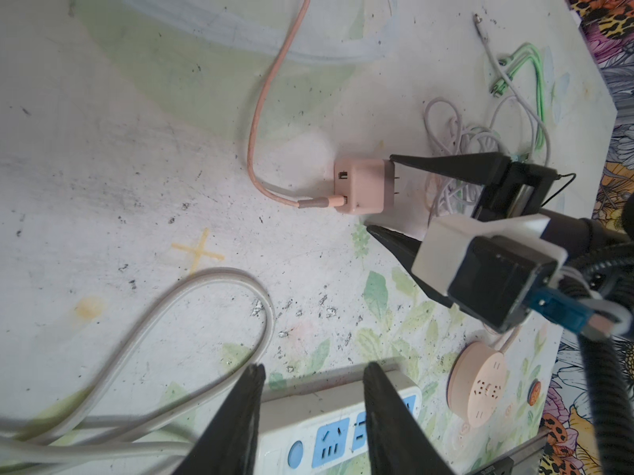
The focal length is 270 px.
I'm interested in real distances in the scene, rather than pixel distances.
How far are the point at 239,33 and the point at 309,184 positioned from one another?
10.4 cm

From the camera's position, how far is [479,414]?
1.223 feet

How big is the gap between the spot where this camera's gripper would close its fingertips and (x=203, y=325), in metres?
0.118

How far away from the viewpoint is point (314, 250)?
0.224m

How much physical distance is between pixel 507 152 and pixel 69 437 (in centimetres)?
49.6

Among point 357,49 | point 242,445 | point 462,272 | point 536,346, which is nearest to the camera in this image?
point 242,445

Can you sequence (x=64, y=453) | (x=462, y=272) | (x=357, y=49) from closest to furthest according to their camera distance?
(x=462, y=272) < (x=64, y=453) < (x=357, y=49)

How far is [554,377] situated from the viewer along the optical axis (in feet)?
2.200

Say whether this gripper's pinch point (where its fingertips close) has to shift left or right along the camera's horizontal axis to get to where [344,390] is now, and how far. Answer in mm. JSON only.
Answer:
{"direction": "right", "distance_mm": 28}

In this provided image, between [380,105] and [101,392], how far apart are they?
0.279 metres

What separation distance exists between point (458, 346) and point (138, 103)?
42.7 cm

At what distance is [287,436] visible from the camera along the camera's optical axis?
0.203 metres

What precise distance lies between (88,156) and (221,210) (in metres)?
0.074

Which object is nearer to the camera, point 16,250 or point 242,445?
point 242,445

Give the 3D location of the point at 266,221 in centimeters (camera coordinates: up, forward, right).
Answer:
(1.2, 19.8, -3.8)

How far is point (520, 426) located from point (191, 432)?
25.75 inches

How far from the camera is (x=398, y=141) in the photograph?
0.256m

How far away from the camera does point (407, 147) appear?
0.864 ft

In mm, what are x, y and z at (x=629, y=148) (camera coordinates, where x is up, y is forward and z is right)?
(195, 624, 728)

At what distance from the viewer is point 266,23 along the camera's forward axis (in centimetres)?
17.5

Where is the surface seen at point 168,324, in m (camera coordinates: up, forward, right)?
(-0.052, 0.174, -0.097)

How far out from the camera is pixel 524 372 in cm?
52.0

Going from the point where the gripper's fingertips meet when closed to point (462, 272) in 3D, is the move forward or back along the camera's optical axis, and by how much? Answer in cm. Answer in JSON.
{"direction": "forward", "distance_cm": 2.6}

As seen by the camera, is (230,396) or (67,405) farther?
(67,405)

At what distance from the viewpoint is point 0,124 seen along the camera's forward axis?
121 mm

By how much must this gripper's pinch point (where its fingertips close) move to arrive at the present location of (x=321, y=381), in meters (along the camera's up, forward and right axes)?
(-0.077, 0.156, 0.006)

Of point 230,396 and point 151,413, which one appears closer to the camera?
point 230,396
